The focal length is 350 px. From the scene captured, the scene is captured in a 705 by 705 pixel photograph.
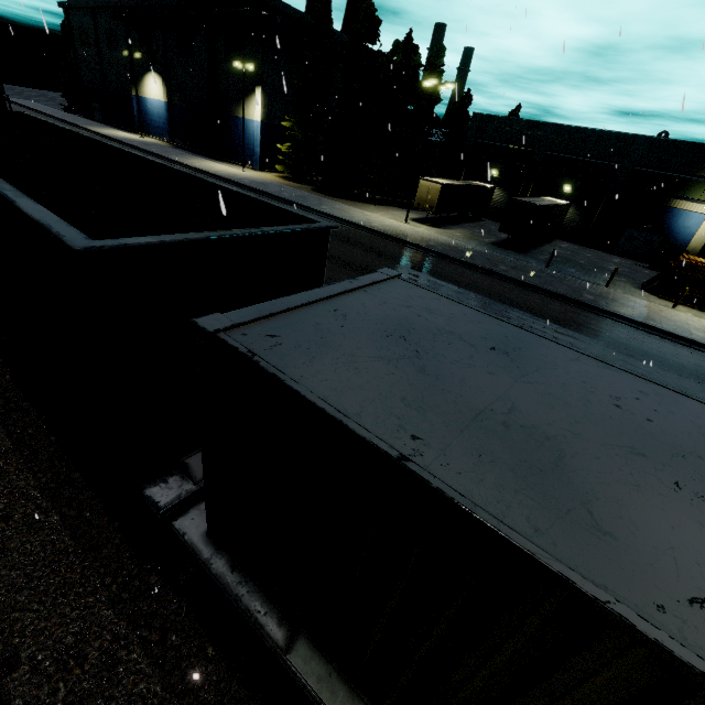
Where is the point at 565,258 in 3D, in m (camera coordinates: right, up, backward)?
(17.96, 7.94, -29.70)

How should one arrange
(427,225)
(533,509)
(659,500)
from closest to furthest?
(533,509), (659,500), (427,225)

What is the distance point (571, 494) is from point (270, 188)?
35911mm

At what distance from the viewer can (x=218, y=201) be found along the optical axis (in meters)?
6.01

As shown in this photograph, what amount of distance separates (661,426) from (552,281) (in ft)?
73.1

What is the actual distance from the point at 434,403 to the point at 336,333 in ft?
3.16

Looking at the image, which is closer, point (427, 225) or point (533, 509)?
point (533, 509)

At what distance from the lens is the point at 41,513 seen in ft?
17.1

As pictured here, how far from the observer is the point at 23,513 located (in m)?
5.14

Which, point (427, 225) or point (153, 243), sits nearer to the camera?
point (153, 243)

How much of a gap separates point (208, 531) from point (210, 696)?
188cm

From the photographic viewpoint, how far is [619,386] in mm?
2809

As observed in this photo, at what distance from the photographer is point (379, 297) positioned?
3.51 m

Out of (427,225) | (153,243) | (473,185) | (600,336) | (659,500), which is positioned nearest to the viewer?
(659,500)

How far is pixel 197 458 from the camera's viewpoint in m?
4.44

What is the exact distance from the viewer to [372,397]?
2.14 metres

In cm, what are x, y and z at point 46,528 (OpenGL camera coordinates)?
(-438, -252, -505)

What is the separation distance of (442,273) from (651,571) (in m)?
19.6

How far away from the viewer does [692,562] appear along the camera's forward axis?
5.05 feet

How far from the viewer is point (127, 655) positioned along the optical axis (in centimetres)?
406

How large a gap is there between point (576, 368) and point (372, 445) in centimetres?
213

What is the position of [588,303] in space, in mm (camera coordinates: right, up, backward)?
(12642, 2623, -18859)

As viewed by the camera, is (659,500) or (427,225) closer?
(659,500)
